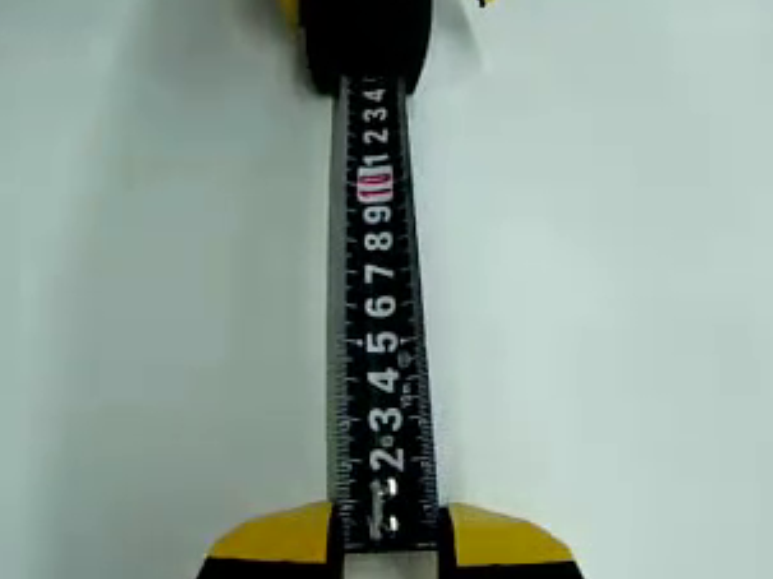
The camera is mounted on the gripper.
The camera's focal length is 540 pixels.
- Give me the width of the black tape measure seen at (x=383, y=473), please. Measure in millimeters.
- Probably around 23 mm.
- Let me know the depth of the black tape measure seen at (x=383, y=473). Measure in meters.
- Approximately 0.119 m.
